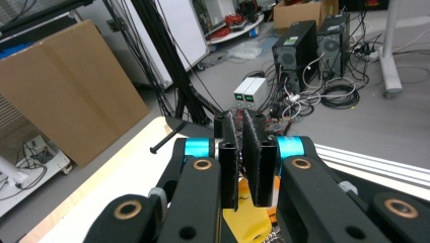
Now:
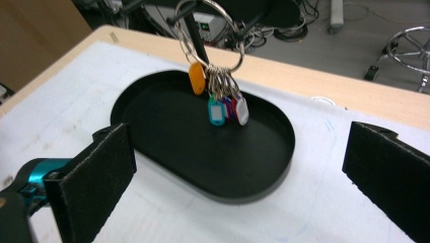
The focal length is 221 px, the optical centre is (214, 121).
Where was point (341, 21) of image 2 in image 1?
[399, 86]
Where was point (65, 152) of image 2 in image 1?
out of view
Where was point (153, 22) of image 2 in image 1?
[200, 97]
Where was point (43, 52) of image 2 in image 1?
[103, 126]
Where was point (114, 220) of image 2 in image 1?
out of view
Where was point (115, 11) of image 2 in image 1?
[165, 87]
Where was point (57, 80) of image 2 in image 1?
[113, 180]
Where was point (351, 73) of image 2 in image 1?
[427, 144]
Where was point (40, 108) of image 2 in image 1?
[94, 215]
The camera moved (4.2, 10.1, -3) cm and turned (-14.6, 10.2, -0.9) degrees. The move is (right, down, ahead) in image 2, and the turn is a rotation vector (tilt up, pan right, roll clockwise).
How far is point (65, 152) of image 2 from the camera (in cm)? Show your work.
In image 1: out of view, so can't triangulate
Estimated depth ≈ 37.2 cm
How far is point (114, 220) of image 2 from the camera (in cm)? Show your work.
In image 1: out of view, so can't triangulate
Estimated depth ≈ 28.6 cm
